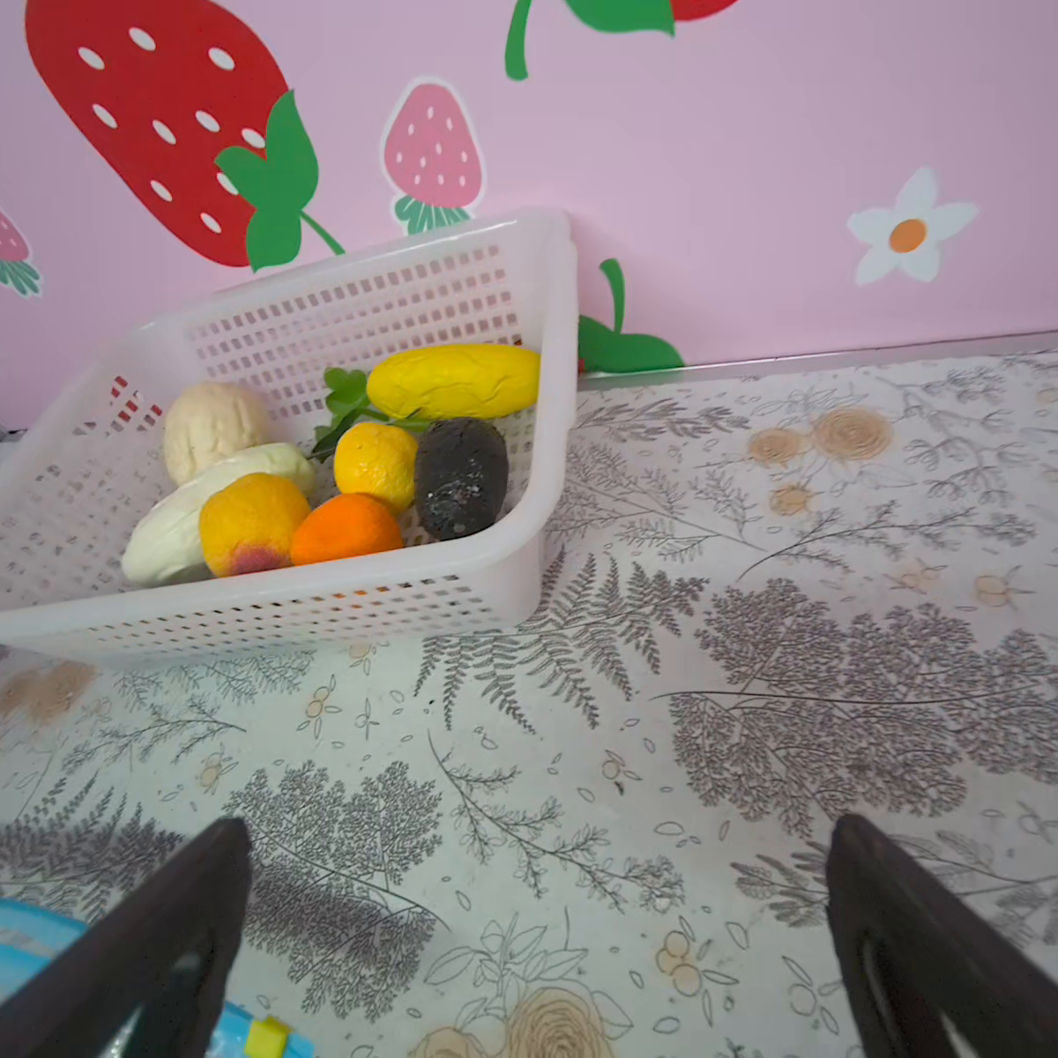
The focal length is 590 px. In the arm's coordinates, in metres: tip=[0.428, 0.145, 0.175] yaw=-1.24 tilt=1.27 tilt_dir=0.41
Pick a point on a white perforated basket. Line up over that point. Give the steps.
White perforated basket: pixel (17, 578)
Going straight down, the gripper lands at: (647, 1012)
Gap right in the picture ≈ -0.316 m
Gap up in the picture ≈ 0.180 m
Picture right, in the arm's axes = (cos(yaw), sin(yaw)) = (cos(-1.24), sin(-1.24)) = (0.325, -0.946)
Picture up, in the arm's axes = (-sin(yaw), cos(yaw)) = (0.946, 0.325)
Move = gap right * picture right + gap up * picture up = -0.316 * (0.325, -0.946) + 0.180 * (0.946, 0.325) = (0.068, 0.357) m
Goal = tip + move = (0.428, 0.145) + (0.068, 0.357) = (0.496, 0.502) m
Length of the move = sqrt(0.068^2 + 0.357^2) = 0.363 m
Lined up before the move (within 0.02 m)? 0.363 >= 0.02, so no
